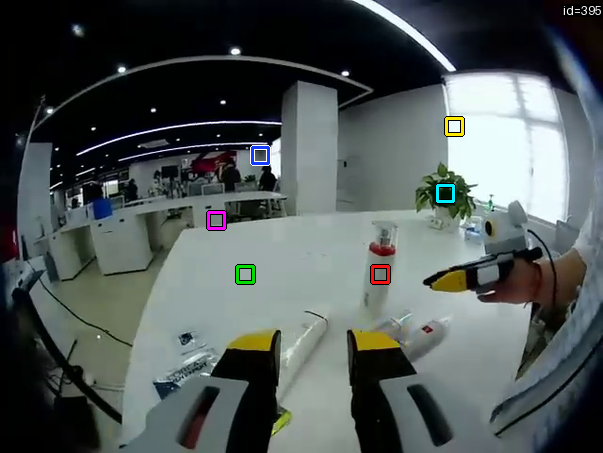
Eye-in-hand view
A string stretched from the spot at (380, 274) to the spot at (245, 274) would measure 33 centimeters.
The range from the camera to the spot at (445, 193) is 89 centimeters.
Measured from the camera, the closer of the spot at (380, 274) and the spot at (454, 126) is the spot at (380, 274).
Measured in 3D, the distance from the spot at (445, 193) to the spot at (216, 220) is 219 centimeters.
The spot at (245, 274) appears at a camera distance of 48 centimeters.
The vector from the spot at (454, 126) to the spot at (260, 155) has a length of 487 centimeters.
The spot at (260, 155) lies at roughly 521 centimeters from the camera.
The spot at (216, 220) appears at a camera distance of 211 centimeters.
